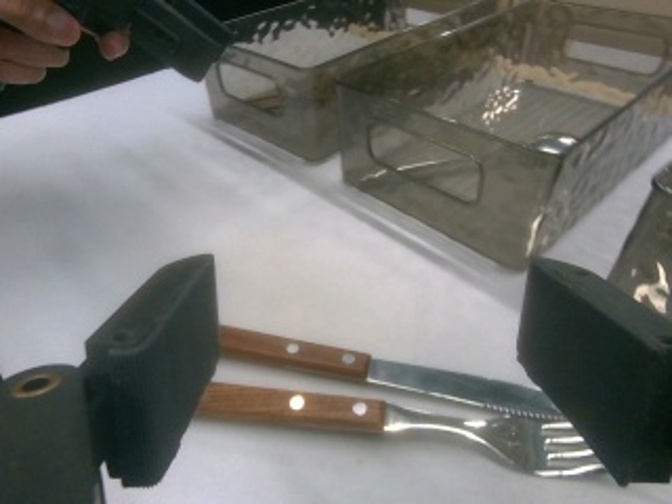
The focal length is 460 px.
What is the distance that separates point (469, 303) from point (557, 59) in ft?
1.02

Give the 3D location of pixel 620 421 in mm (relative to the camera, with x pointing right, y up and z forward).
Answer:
(46, -27, 74)

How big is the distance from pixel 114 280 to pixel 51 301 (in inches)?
1.42

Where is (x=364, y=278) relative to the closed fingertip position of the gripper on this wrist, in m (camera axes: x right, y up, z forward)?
(0.010, -0.009, 0.155)

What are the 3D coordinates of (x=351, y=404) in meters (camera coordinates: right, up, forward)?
(0.007, -0.064, 0.192)

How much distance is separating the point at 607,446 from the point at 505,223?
186 mm

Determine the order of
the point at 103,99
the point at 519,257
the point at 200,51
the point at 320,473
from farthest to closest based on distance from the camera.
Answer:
the point at 103,99
the point at 519,257
the point at 200,51
the point at 320,473

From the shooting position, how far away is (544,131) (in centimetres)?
38.2

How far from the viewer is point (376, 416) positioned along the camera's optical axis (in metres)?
0.19

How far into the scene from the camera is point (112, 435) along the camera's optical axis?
2.59 inches

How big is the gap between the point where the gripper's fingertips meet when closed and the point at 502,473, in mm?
123

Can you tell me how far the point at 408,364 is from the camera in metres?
0.22

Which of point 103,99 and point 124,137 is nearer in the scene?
point 124,137

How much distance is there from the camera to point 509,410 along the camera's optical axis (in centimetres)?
20.0

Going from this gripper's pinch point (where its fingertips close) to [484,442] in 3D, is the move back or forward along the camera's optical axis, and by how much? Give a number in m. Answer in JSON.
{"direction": "forward", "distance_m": 0.078}

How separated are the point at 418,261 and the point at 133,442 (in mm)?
226

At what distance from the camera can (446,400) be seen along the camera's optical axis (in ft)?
0.68

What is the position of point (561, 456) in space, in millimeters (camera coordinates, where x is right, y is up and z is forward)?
(91, -83, 186)

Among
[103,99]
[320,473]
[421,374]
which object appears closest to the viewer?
[320,473]

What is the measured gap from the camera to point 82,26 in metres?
0.26

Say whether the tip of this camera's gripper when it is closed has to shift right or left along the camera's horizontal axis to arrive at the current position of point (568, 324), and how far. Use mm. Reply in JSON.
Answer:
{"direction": "right", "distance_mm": 37}

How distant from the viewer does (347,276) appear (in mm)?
270

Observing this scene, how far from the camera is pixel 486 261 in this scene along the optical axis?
27.4 centimetres

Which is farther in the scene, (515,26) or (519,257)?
(515,26)

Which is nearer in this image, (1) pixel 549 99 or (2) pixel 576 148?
(2) pixel 576 148

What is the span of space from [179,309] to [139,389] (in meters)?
0.02

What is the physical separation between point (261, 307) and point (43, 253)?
16.2 cm
